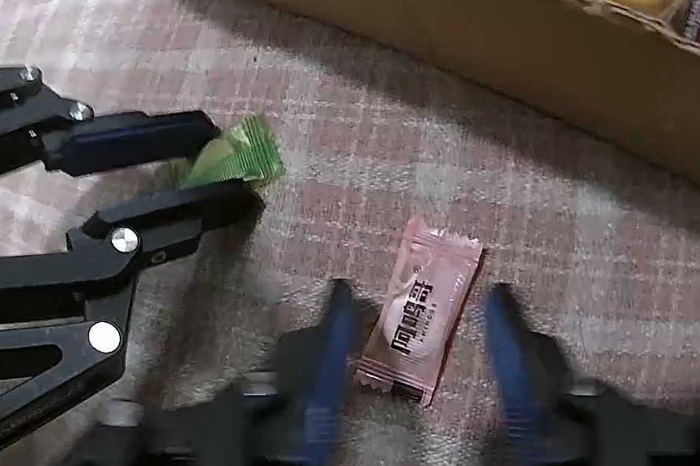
**Question:** What's nearer the camera in this picture, the pink snack packet near [435, 263] or the box near [562, 50]?
**Answer:** The box.

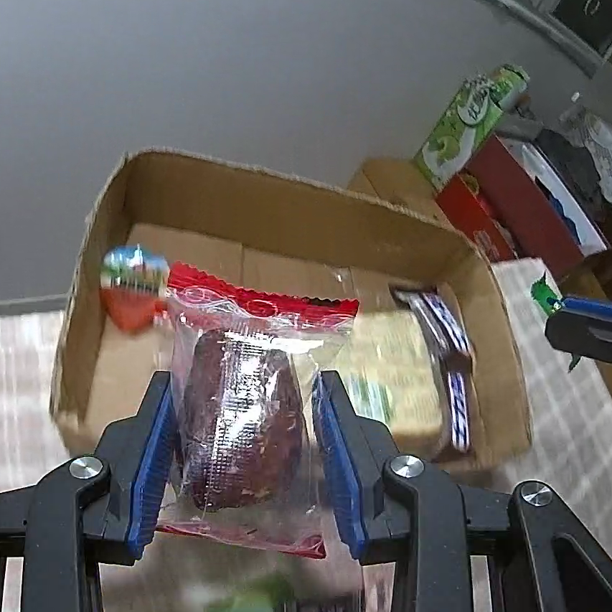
**Question:** What's nearer the camera in this picture, the cardboard box near [256, 228] or the dark red snack near [245, 428]?
**Answer:** The dark red snack.

